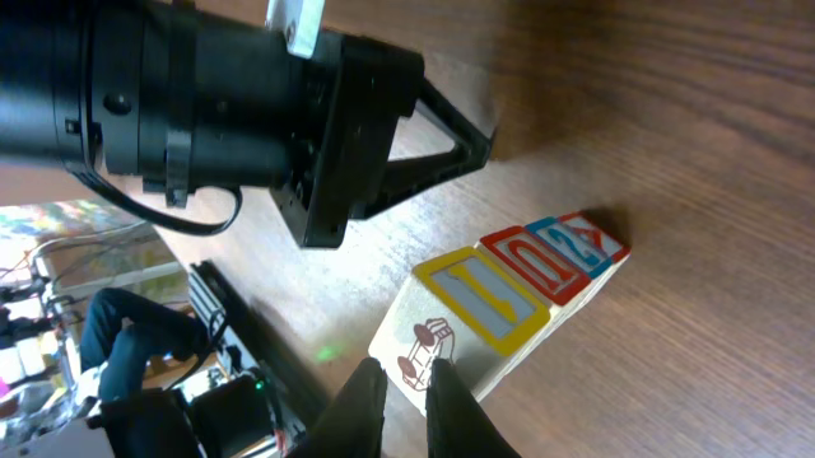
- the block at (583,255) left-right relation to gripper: right
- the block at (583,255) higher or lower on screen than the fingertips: higher
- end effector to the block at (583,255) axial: 6.5 cm
